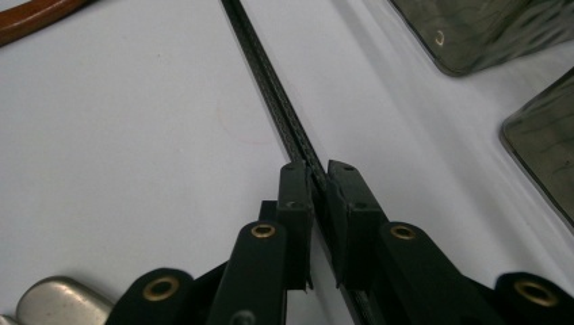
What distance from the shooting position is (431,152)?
12.6cm

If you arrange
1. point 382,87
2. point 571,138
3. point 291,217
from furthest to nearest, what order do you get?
point 382,87 > point 571,138 > point 291,217

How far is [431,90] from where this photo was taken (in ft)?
0.459

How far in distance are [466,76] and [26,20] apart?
0.219 m

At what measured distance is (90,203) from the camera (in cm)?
11.6

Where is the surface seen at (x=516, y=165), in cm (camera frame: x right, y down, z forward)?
(9.8, 0.2, 12.4)

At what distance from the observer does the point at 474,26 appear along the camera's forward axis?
0.121 m

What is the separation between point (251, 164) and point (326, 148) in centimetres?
3.3

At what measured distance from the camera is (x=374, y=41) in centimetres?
15.2

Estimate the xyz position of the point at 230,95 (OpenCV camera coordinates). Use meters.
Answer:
(-0.026, -0.031, 0.138)

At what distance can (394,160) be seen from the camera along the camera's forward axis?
0.409 ft

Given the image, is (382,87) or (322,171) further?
(382,87)

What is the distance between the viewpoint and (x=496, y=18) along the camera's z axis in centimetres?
11.5

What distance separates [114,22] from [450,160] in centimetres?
18.1

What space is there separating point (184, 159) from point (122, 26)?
8.9 centimetres

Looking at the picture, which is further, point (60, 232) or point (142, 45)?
point (142, 45)

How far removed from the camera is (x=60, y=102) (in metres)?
0.135

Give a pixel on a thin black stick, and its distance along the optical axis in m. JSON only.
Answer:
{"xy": [271, 81], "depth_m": 0.141}
